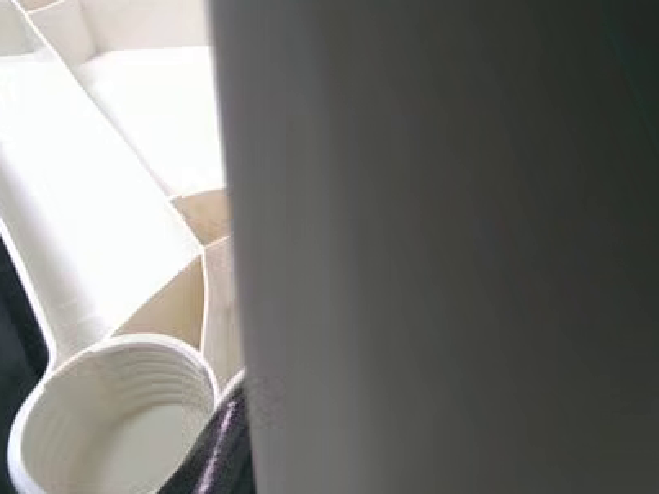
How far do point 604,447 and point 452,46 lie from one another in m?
0.033

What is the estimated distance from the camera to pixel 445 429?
2.03 inches

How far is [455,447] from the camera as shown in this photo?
52 millimetres

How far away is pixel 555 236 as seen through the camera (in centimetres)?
4.5

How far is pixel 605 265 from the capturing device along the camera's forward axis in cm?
4.5

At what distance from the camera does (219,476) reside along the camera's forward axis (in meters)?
0.066

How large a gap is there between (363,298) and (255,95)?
17mm

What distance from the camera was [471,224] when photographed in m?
0.046

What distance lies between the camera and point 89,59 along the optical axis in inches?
14.21

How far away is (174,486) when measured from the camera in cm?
6.8

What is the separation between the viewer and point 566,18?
0.137ft

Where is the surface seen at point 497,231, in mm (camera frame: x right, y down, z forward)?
(12, -1, 46)

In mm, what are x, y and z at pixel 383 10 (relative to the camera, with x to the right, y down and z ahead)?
(4, -16, 45)

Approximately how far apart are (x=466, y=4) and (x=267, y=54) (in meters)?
0.014

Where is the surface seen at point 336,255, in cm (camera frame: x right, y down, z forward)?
(0.1, 0.1, 5.0)

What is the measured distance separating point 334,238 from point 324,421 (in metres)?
0.017

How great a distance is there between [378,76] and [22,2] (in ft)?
1.177
